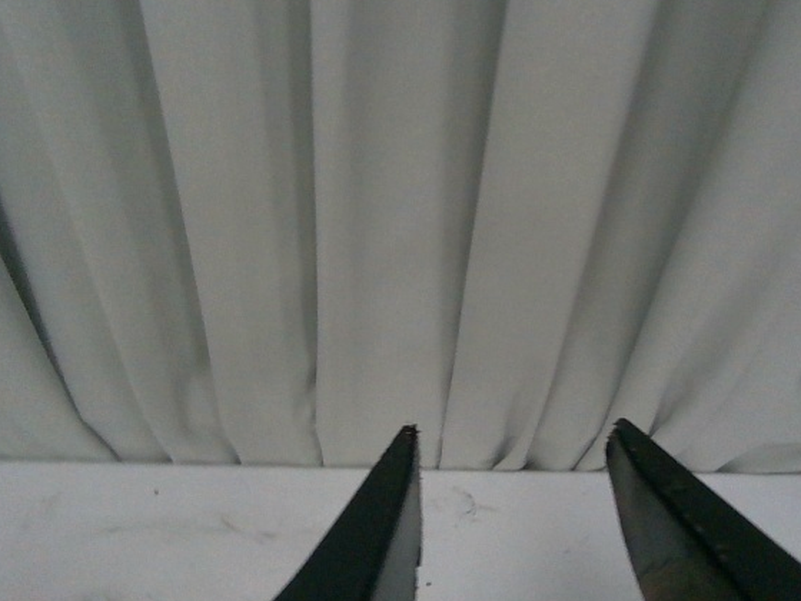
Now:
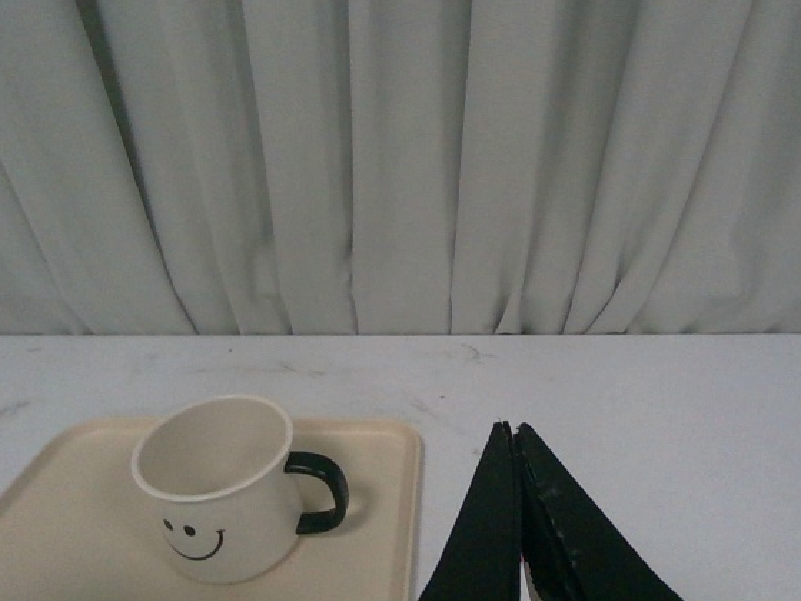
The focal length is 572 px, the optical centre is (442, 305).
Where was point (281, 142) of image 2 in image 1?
[216, 261]
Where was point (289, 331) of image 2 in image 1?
[236, 460]
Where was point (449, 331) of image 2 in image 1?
[438, 465]
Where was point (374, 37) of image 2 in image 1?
[351, 133]
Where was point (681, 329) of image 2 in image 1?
[717, 468]
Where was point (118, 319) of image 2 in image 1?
[8, 445]
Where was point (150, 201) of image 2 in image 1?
[41, 316]
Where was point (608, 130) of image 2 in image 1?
[665, 256]
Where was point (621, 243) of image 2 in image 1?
[666, 388]
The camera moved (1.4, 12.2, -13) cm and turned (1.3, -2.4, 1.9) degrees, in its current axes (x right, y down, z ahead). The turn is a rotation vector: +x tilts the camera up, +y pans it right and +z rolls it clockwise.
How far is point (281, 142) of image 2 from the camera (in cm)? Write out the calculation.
Same point in image 1: (216, 261)
Lens distortion: small
With the camera's turn undone = (216, 261) rotated by (-1.3, 2.4, -1.9) degrees = (242, 282)
Shift in y = 282 − 142 = 140 px
Pixels from centre = 282 − 305 = -23 px
Depth = (focal length × move down − pixels from centre × move ahead) ÷ shift = (572 × 12.2 − (-23) × (-13)) ÷ 140 = (6978.4 − 299) ÷ 140 = 6679.4 ÷ 140 = 47.7 cm
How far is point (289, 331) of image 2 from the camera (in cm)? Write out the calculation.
Same point in image 1: (236, 460)
Lens distortion: small
With the camera's turn undone = (236, 460) rotated by (-1.3, 2.4, -1.9) degrees = (267, 478)
Shift in y = 478 − 331 = 147 px
Pixels from centre = 478 − 305 = 173 px
Depth = (focal length × move down − pixels from centre × move ahead) ÷ shift = (572 × 12.2 − 173 × (-13)) ÷ 147 = (6978.4 − (-2249)) ÷ 147 = 9227.4 ÷ 147 = 62.8 cm
